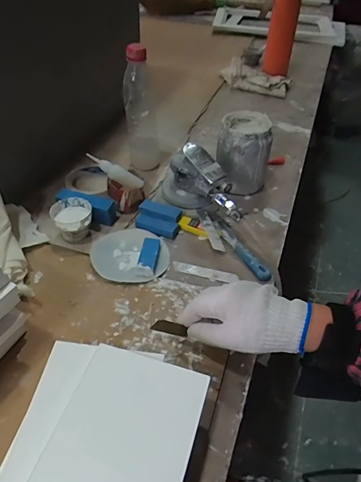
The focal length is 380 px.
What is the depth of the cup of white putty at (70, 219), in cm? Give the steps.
Opposite edges: (72, 197), (72, 242)
Physical size ~ 7.1 cm
Size in pixels = 242 - 197 = 45 px
Depth = focal length * physical size / size in pixels = 380 * 7.1 / 45 = 60.0 cm
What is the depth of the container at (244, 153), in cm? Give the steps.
Opposite edges: (250, 110), (235, 195)
Physical size ~ 15.4 cm
Size in pixels = sqrt((250 - 235)**2 + (195 - 110)**2) = 86 px
Depth = focal length * physical size / size in pixels = 380 * 15.4 / 86 = 68.0 cm
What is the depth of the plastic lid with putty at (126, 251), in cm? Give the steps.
Opposite edges: (89, 255), (170, 255)
Physical size ~ 12.1 cm
Size in pixels = 170 - 89 = 81 px
Depth = focal length * physical size / size in pixels = 380 * 12.1 / 81 = 56.8 cm
